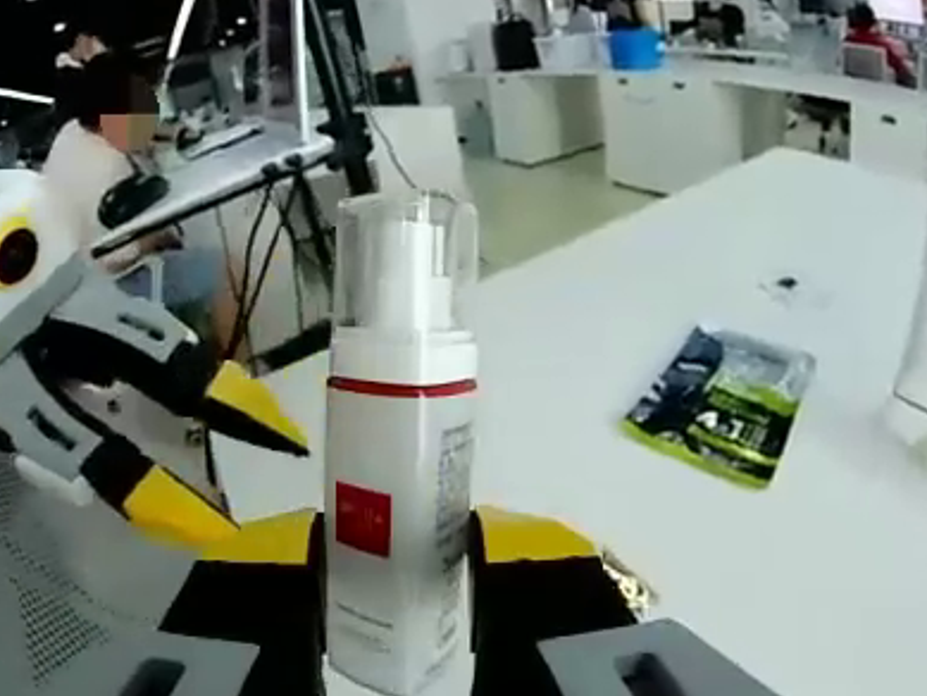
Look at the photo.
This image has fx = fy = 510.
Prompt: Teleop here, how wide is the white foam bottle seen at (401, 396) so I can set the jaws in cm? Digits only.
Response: 2.9

